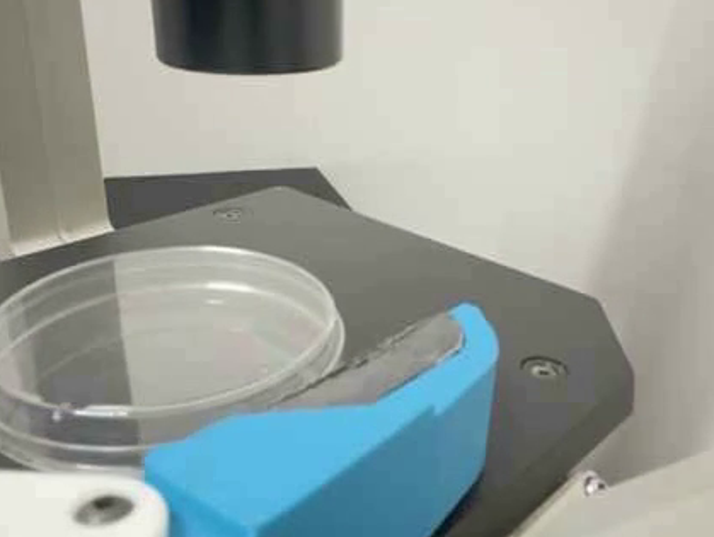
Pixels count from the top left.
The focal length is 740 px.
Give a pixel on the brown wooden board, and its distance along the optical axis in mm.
Not in this picture.
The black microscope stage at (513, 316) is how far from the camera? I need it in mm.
211
